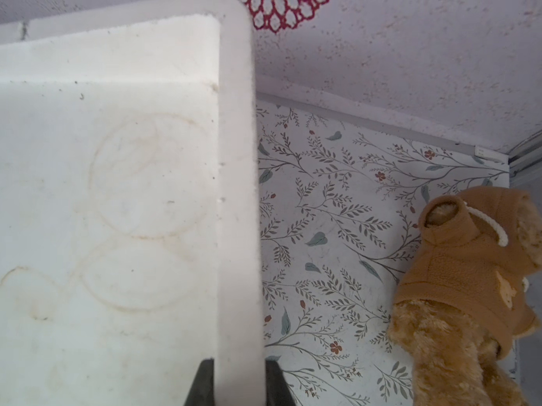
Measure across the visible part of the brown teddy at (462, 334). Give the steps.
Actual size ≈ 17.7 cm
Edges: (395, 342), (539, 325)
Size in the image = sqrt((539 - 395)^2 + (342 - 325)^2) = 145 px
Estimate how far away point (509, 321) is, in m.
0.273
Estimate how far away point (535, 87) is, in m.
0.346
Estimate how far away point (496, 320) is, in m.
0.263
